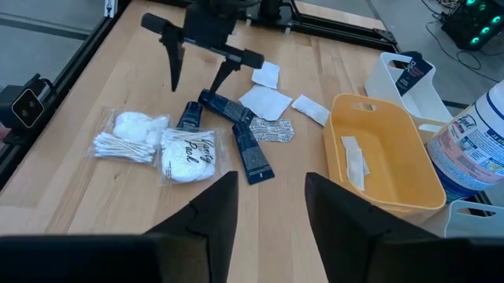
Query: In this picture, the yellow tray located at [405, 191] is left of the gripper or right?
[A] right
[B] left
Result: A
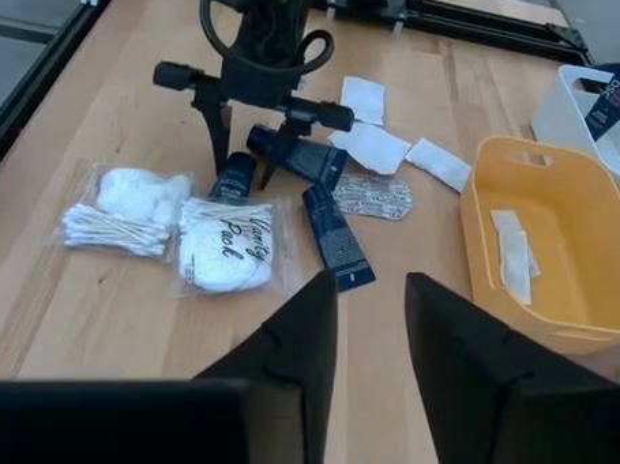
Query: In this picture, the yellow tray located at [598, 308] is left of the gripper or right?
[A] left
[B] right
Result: B
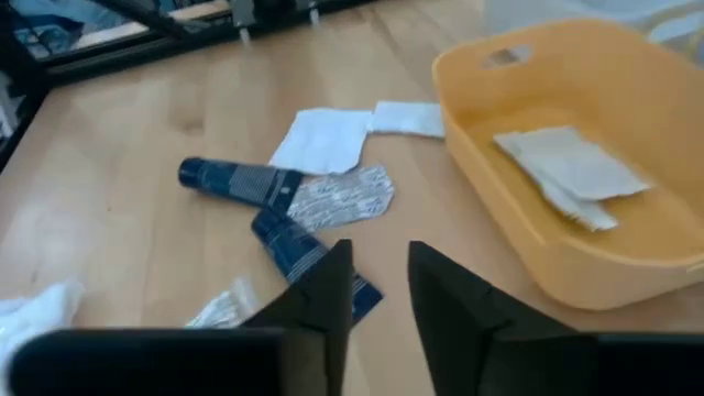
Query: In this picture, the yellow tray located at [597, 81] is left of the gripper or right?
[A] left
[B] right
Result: B
